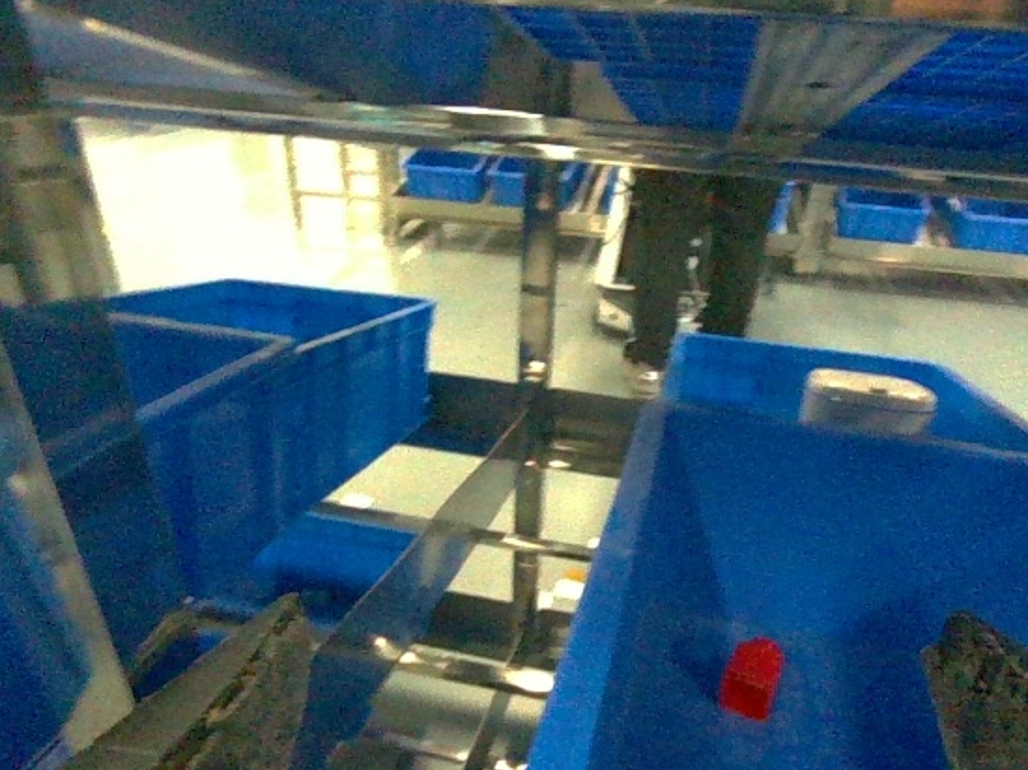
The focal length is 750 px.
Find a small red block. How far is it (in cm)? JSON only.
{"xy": [757, 662], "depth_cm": 49.6}
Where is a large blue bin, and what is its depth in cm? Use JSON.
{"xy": [724, 372], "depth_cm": 94.3}
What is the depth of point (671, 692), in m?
0.503
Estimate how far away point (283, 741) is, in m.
0.089
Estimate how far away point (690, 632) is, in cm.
56.2
